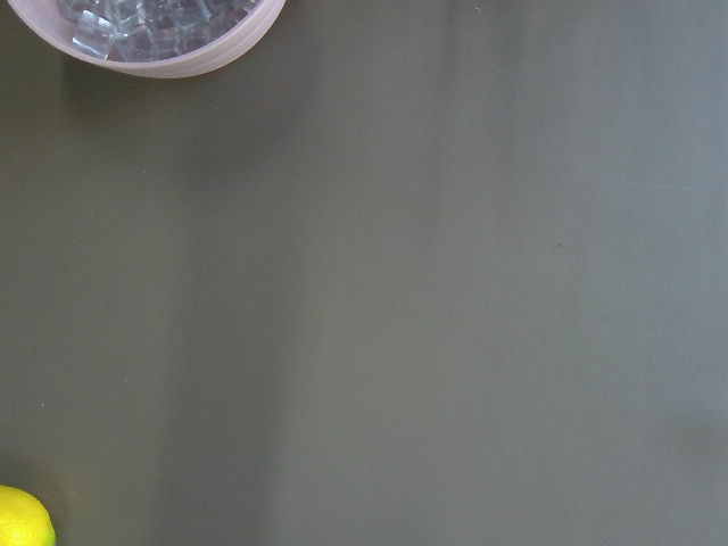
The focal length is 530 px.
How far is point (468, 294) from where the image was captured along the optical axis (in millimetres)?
398

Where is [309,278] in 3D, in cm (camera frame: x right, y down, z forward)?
(-4.3, 0.5, 40.4)

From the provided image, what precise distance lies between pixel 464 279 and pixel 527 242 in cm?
5.4

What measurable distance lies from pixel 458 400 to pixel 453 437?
28mm

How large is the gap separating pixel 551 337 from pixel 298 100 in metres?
0.263

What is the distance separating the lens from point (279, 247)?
0.405 meters

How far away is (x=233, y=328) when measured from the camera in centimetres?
40.7

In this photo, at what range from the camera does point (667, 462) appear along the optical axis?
39.1 cm

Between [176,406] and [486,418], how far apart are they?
0.238 metres

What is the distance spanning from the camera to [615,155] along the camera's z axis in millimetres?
393

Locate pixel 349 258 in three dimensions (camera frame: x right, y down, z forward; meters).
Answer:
(-0.012, -0.010, 0.403)

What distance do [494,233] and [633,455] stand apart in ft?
0.641

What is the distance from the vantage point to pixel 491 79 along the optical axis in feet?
1.304

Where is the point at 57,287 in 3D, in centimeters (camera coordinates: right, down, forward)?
(-24.3, 1.3, 41.4)

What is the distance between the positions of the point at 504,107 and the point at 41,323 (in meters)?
0.397

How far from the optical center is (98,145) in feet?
1.353

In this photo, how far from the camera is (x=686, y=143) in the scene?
0.390 m

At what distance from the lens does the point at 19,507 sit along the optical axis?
0.392 metres
